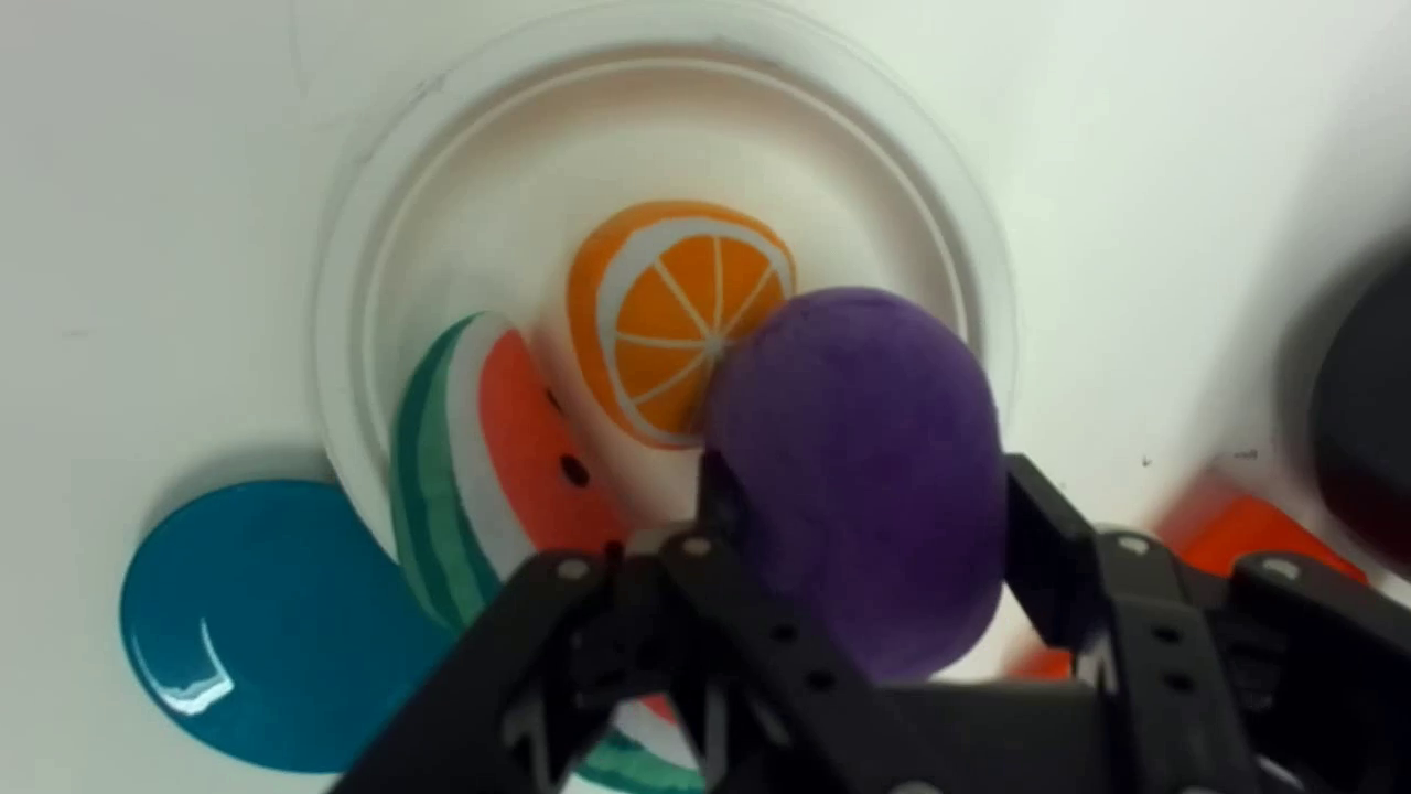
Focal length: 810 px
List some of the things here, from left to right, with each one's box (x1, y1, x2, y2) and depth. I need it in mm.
1. blue round object: [120, 481, 454, 773], 234 mm
2. white plate: [314, 0, 1015, 555], 198 mm
3. watermelon slice toy: [390, 312, 701, 794], 170 mm
4. orange slice toy: [567, 201, 796, 448], 199 mm
5. black round object: [1310, 255, 1411, 566], 207 mm

